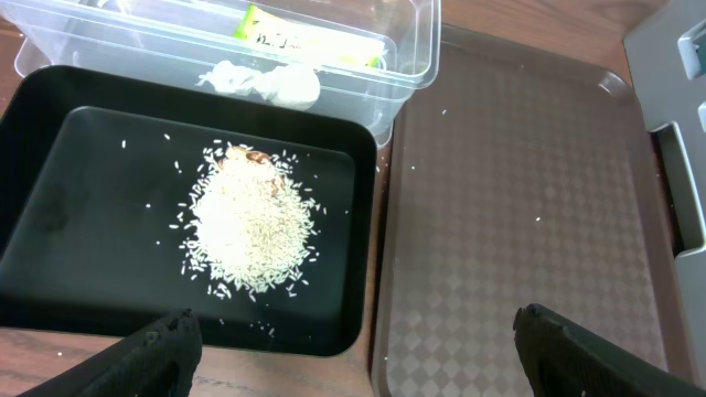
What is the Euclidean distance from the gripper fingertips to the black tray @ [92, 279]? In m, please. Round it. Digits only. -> 0.26
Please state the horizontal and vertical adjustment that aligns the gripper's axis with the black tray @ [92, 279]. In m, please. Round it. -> left 0.19 / down 0.10
